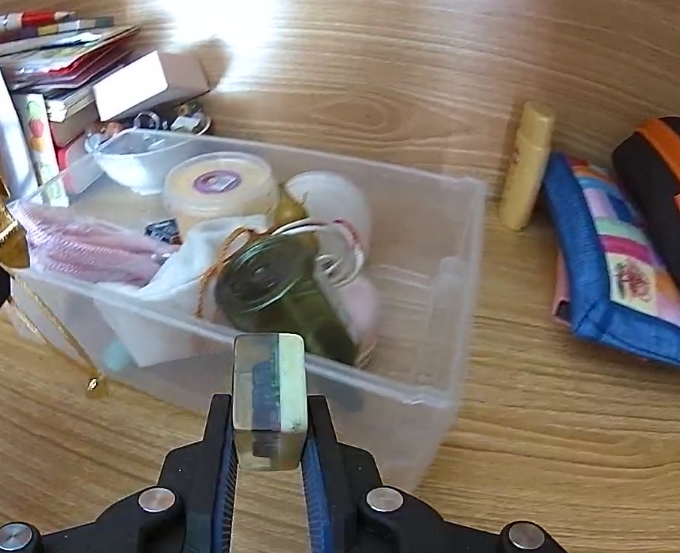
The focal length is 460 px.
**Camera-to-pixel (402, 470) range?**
7 inches, roughly.

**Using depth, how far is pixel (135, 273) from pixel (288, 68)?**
Looks like 9 inches.

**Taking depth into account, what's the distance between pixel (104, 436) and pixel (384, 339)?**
I'd say 6 inches.

